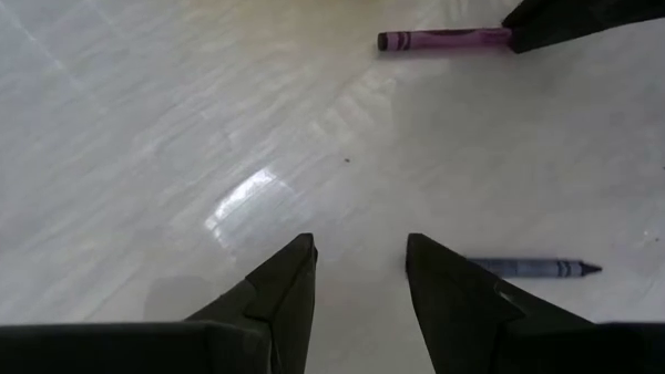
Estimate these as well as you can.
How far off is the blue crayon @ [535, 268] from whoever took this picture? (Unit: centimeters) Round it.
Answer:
Around 16 cm.
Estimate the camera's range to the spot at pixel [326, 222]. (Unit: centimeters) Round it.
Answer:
Around 15 cm.
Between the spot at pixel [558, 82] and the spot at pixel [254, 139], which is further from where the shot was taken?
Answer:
The spot at pixel [558, 82].
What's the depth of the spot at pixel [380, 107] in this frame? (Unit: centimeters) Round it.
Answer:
Around 17 cm.
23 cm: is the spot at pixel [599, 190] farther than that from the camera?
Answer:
No.
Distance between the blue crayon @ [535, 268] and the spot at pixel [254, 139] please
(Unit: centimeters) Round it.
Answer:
Around 14 cm.
